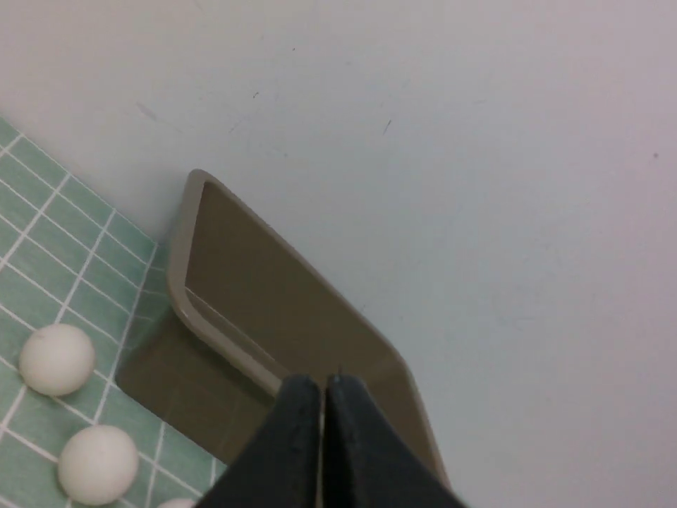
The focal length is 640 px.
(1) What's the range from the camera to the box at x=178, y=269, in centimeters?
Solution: 37.9 cm
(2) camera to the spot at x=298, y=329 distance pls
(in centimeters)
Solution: 60.8 cm
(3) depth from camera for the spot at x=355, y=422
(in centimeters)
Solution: 9.5 cm
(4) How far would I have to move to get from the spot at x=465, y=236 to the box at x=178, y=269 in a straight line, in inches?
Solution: 12.6 in
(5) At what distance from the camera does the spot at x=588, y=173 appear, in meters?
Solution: 0.591 m
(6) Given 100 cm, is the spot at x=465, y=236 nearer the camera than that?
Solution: yes
